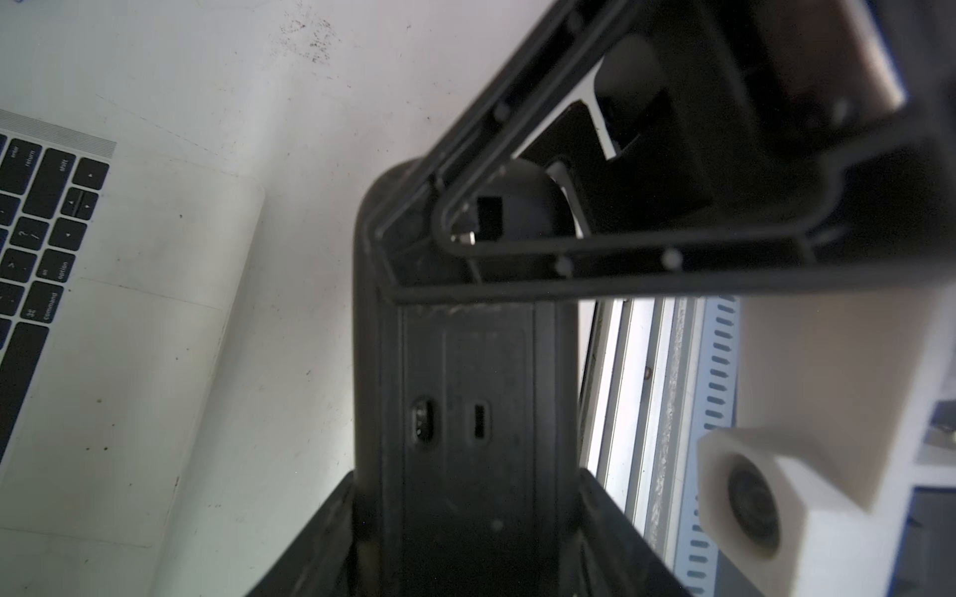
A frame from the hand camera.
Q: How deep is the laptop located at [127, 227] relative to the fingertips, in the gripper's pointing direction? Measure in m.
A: Approximately 0.144 metres.
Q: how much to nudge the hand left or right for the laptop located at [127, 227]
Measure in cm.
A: Something like 21.8 centimetres left.
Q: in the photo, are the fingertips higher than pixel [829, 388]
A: No.
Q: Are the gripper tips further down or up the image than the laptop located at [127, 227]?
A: The gripper tips are further down in the image.
